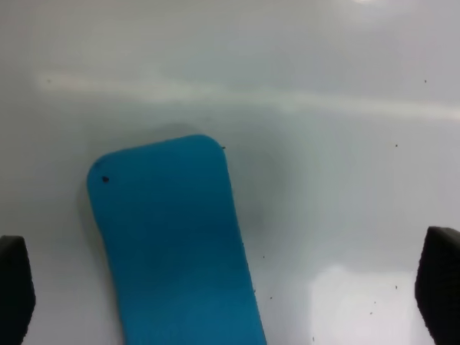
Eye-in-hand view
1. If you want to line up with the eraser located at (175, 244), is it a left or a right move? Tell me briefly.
In this image, the eraser located at (175, 244) sits on the gripper's left.
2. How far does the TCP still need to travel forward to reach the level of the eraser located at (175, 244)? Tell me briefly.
The approach-axis offset between the TCP and the eraser located at (175, 244) is 49 mm.
